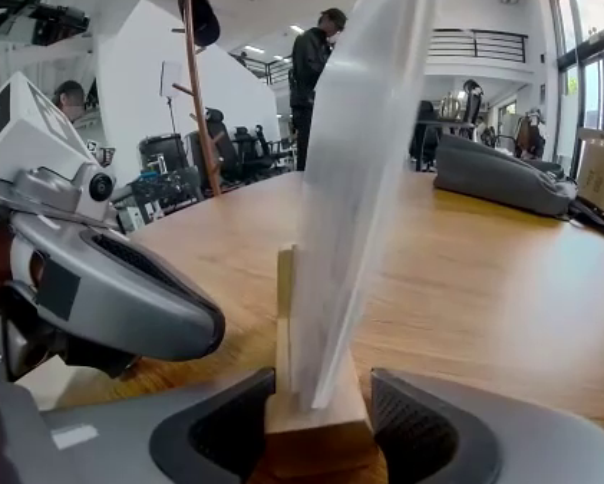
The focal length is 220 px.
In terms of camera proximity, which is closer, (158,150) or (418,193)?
(418,193)

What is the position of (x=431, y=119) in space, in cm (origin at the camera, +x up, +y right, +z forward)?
(93.7, 94.0, 136.5)

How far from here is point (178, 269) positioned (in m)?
0.253

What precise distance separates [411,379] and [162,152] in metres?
3.134

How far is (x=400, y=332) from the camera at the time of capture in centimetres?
12.7

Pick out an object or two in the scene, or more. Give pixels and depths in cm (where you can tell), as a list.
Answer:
- dark grey bag (504, 175): 31.4 cm
- table (495, 305): 12.8 cm
- clear panel (353, 161)

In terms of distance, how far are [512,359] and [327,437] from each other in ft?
0.394

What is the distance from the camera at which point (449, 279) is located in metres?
0.167

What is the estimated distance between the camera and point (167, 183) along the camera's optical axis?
134.4 centimetres

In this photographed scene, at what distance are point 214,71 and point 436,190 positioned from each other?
177.04 inches

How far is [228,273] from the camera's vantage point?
22.7 centimetres

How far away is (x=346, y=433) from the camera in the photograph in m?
0.073

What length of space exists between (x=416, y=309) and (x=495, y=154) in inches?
16.99

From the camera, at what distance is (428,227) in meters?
0.271

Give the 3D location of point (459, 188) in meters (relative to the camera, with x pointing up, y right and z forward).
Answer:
(0.125, 0.346, 0.408)

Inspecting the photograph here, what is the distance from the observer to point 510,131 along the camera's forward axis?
349.7 centimetres

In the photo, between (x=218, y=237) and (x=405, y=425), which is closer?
(x=405, y=425)

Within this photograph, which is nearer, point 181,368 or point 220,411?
point 220,411
